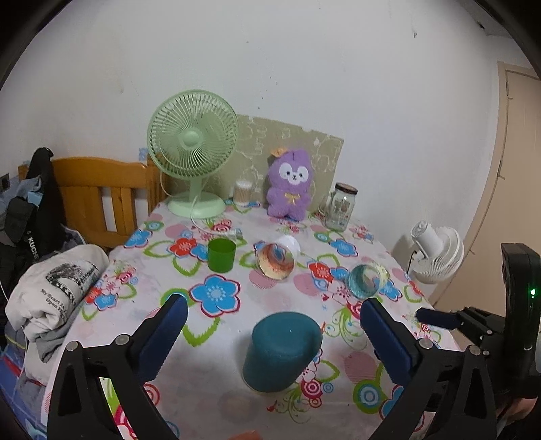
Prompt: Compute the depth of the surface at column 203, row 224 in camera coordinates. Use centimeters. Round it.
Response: 52 centimeters

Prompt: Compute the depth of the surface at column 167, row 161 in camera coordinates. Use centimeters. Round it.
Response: 42 centimeters

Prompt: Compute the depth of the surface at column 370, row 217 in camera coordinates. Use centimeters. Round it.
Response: 80 centimeters

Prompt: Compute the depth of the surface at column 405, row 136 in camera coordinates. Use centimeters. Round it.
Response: 64 centimeters

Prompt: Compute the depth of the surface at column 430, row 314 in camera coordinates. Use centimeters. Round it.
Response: 18 centimeters

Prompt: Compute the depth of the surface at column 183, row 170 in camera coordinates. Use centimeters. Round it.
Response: 44 centimeters

